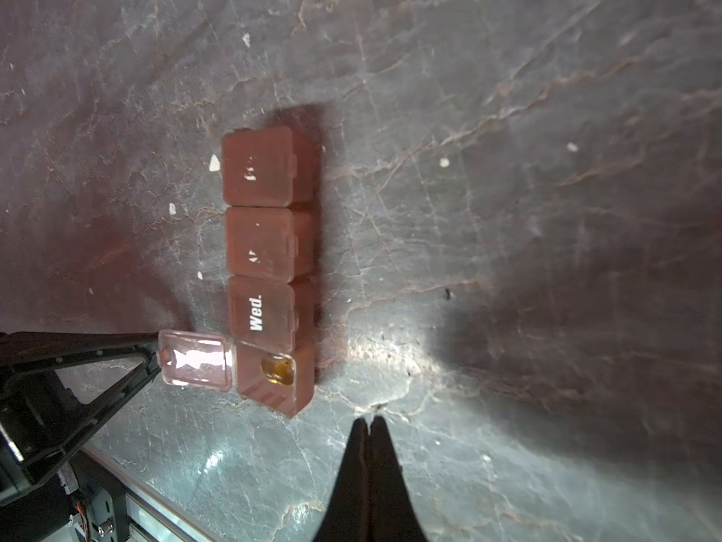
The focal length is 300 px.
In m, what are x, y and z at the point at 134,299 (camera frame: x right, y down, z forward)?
(-0.169, 0.019, 0.230)

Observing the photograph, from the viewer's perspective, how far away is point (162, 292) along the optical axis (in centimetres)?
21.1

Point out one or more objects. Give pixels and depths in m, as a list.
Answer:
- amber capsule (278,368): 0.135 m

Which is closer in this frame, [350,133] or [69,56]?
[350,133]

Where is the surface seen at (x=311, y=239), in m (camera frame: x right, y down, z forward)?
(-0.022, -0.013, 0.134)

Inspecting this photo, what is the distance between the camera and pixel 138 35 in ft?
0.602

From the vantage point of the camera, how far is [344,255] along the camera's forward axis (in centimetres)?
13.5

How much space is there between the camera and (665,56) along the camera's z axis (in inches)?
3.06

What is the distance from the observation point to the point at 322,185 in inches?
5.33

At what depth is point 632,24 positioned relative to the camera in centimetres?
8.0

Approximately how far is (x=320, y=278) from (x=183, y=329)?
4.76 inches

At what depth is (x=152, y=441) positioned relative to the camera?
24.8 centimetres

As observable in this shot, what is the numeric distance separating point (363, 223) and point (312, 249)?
0.026 metres

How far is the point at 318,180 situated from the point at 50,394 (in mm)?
179

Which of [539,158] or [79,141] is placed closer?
[539,158]

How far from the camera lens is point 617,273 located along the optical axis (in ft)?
0.294

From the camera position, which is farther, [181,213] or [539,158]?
[181,213]

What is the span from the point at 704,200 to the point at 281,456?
20.2 centimetres
